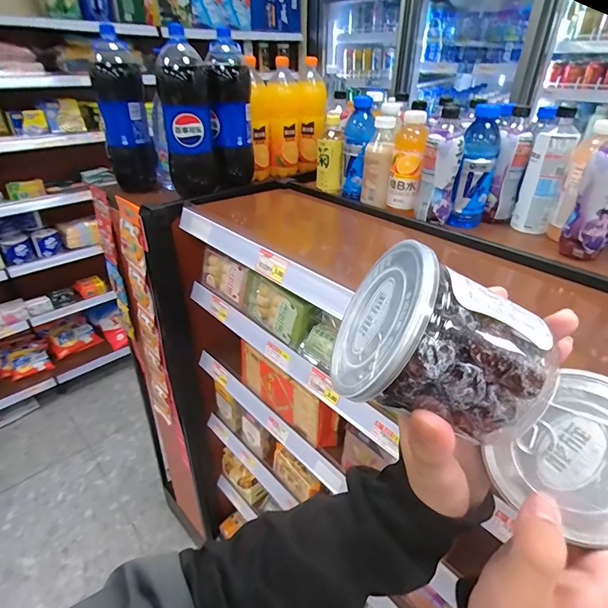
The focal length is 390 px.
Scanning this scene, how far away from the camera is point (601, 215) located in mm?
592

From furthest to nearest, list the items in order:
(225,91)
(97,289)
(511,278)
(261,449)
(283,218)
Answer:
(97,289) → (283,218) → (261,449) → (225,91) → (511,278)

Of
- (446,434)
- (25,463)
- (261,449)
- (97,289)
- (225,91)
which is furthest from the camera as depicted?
(97,289)

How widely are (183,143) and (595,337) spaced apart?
35.34 inches

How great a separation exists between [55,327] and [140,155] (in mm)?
1636

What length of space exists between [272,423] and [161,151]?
0.664 metres

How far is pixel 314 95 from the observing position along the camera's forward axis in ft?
3.350

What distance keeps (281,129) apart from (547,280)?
716 millimetres

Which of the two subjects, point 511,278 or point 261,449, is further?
point 261,449

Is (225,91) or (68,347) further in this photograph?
(68,347)

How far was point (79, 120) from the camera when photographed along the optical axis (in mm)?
1885

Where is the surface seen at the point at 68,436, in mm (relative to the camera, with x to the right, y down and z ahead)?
(-1147, 646, 1907)

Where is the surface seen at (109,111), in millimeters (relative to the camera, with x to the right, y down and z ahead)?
(-418, -414, 844)

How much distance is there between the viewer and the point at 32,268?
176.0 cm

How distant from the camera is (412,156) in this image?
0.720m

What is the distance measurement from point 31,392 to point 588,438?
2365mm

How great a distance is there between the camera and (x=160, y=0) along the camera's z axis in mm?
1882

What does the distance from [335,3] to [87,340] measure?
2.452m

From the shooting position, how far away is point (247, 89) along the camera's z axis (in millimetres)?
877

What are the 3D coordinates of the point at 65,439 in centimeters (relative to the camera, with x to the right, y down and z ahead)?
(-115.4, 65.6, 189.4)

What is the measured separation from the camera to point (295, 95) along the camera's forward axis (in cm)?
100.5

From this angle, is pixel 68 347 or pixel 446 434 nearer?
pixel 446 434

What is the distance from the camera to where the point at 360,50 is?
7.736 ft
